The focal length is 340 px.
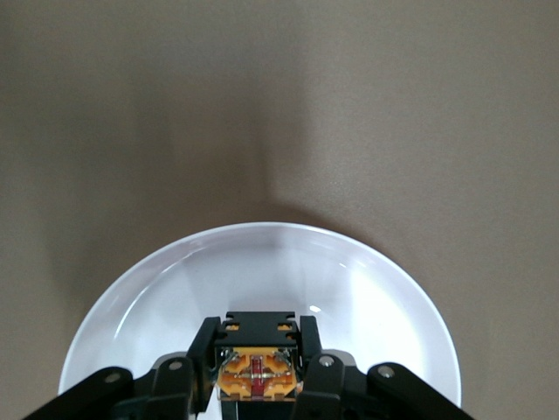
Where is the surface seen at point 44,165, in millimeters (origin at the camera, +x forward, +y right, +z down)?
(149, -106, -20)

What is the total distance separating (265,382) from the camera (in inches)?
5.16

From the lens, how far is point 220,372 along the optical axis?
13.3 cm

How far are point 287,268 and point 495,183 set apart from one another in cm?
10.9

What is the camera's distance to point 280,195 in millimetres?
157

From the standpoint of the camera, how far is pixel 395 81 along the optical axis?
152 mm

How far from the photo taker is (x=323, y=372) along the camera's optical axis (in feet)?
0.361

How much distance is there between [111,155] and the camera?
0.492 feet

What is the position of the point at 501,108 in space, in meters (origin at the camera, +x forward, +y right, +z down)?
(0.157, 0.103, -0.048)

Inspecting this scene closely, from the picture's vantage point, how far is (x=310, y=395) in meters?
0.092

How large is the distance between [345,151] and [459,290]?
9.2 centimetres

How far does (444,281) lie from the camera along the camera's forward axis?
0.169 metres

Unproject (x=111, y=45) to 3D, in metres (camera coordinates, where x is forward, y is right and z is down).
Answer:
(0.143, -0.073, -0.070)

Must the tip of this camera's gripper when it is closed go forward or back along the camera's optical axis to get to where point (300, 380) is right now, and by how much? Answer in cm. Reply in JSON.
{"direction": "back", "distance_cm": 2.9}

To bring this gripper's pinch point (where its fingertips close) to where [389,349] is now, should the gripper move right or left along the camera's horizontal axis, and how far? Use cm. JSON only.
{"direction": "right", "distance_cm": 6.4}

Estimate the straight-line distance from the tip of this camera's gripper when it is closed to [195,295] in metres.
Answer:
0.037

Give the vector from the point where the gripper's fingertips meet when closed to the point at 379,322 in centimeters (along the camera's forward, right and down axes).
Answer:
(0.1, 5.9, -0.5)

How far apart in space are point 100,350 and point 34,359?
0.038m

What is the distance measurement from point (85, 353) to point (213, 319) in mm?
59

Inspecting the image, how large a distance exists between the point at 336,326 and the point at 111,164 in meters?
0.130

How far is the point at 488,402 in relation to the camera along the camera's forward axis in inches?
7.19

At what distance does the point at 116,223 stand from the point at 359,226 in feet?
0.372
